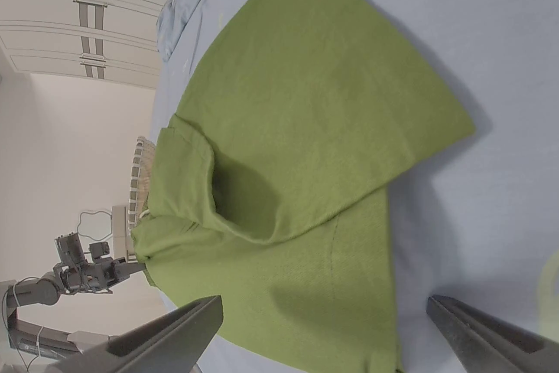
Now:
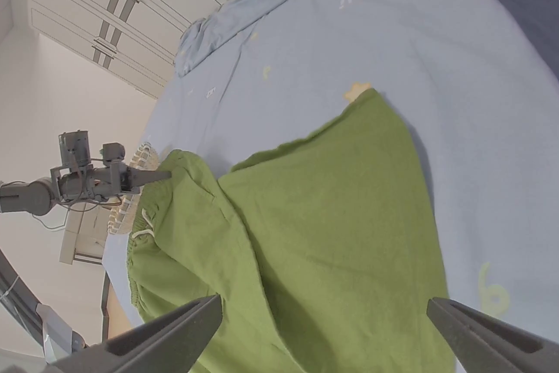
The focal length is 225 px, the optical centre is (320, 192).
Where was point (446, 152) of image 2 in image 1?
[451, 30]
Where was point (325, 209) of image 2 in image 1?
[272, 173]
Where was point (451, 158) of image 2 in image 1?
[462, 39]
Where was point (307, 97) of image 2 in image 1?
hidden
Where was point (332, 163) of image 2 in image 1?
[275, 101]
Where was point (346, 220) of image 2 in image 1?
[300, 185]
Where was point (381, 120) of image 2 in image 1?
[334, 16]
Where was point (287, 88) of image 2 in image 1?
hidden
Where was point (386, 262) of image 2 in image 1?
[366, 252]
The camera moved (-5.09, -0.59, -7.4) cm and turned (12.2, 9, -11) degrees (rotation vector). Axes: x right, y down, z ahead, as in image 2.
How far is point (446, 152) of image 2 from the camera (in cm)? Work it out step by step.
Match in image 1: (451, 30)
Lens distortion: too large to triangulate
Depth by eye ≈ 16.5 cm
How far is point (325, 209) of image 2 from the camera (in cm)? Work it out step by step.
Match in image 1: (272, 173)
Lens distortion: small
Corrected for the turn = (272, 173) rotated by (-12.2, -9, 11) degrees = (234, 208)
Disparity in x = 234 - 325 = -91 px
Pixels from centre = 234 - 320 = -86 px
Depth = (focal length * move right - pixels from centre * move ahead) / disparity = (225 * (-5.09) - (-86) * (-7.4)) / (-91) = (-1145.25 - 636.4) / (-91) = -1781.65 / (-91) = 19.6 cm
